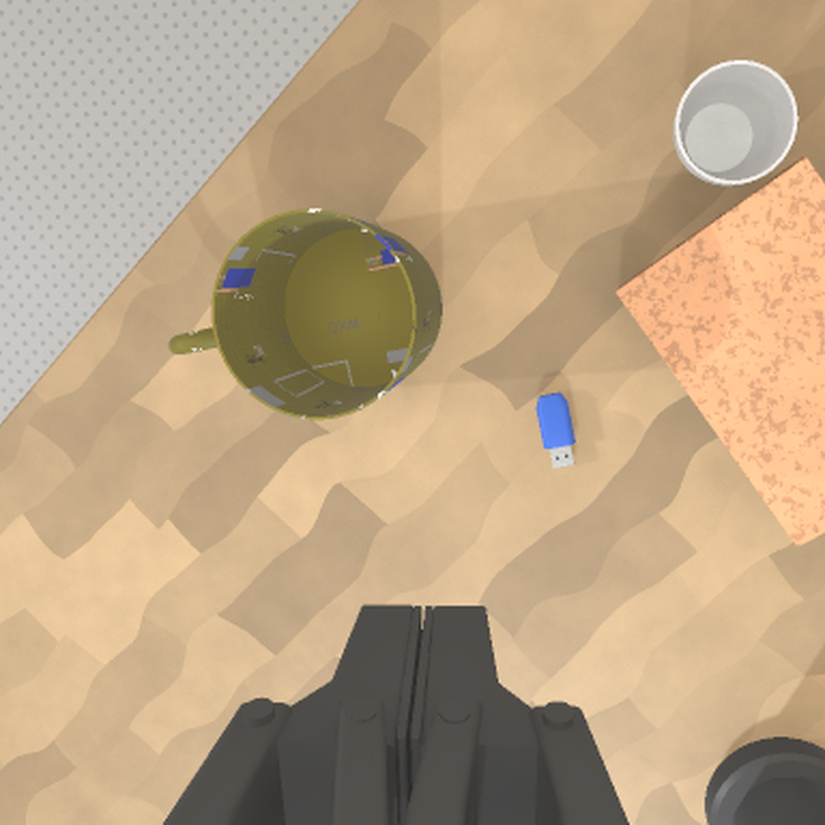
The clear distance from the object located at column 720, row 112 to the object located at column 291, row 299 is 5 inches.
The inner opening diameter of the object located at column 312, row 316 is 4 inches.
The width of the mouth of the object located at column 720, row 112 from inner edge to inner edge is 2 inches.
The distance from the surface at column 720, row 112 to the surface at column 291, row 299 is 10 inches.
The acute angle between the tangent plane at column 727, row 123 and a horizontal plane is 0 degrees.
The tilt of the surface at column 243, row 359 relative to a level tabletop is 89 degrees.
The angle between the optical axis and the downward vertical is 13 degrees.
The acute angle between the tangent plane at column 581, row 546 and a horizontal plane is 0 degrees.
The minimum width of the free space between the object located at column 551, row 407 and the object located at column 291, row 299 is 3 inches.
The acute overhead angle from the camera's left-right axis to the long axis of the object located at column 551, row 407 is 78 degrees.
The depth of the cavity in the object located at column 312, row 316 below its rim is 4 inches.
